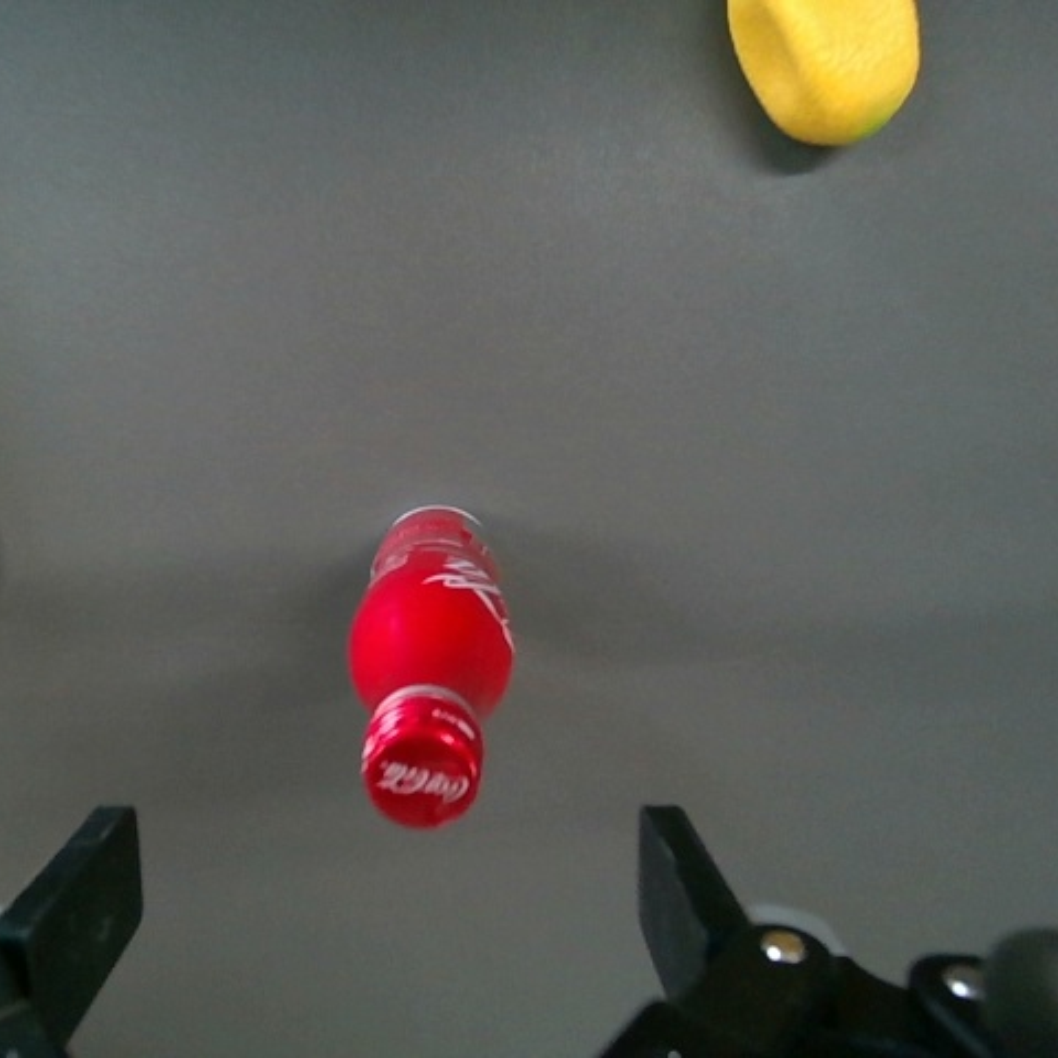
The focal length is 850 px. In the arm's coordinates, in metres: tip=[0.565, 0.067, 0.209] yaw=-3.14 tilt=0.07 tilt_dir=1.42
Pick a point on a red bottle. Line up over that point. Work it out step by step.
Red bottle: pixel (430, 638)
Going straight down, the gripper lands at: (387, 764)
Offset right in the picture ≈ 0.008 m
Offset up in the picture ≈ 0.014 m
Picture right, in the arm's axes = (cos(yaw), sin(yaw)) = (cos(-3.14), sin(-3.14)) = (-1.000, -0.002)
Picture up, in the arm's axes = (-sin(yaw), cos(yaw)) = (0.002, -1.000)
Move = offset right × picture right + offset up × picture up = 0.008 × (-1.000, -0.002) + 0.014 × (0.002, -1.000) = (-0.008, -0.014) m
Goal = tip + move = (0.565, 0.067) + (-0.008, -0.014) = (0.557, 0.053) m
Length of the move = √((-0.008)² + (-0.014)²) = 0.016 m
Lined up already (within 0.02 m)? 0.016 < 0.02, so yes
